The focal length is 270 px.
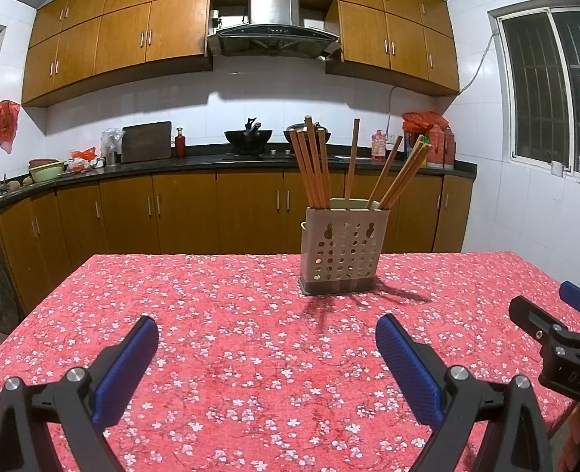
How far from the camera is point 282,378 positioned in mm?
256

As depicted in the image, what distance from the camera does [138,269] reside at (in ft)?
1.517

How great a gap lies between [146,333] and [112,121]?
230.1 cm

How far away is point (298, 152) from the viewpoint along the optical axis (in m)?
0.310

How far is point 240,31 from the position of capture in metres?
1.273

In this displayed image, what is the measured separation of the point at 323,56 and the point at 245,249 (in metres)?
1.632

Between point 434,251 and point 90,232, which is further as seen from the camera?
point 434,251

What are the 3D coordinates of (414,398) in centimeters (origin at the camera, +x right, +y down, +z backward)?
(4.4, 5.4, -7.1)

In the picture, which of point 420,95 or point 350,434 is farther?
point 420,95

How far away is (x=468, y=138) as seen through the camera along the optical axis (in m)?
1.727

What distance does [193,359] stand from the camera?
0.270 metres

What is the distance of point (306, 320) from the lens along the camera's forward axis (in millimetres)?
361

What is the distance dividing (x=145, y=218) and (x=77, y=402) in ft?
5.253

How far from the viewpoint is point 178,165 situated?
137.9 centimetres

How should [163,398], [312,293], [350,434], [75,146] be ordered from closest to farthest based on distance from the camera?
[350,434]
[163,398]
[312,293]
[75,146]

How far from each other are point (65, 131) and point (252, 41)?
1.761 meters

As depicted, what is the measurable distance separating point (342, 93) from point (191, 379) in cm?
221.0

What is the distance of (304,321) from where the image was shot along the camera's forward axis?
35.6 centimetres

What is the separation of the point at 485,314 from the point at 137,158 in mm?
2163

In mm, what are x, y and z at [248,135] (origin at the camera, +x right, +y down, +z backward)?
(-248, -621, -1543)

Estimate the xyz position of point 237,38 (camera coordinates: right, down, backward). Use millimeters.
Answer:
(-307, -1284, -1334)

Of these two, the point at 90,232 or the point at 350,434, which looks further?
the point at 90,232

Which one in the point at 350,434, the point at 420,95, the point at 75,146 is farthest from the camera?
the point at 420,95
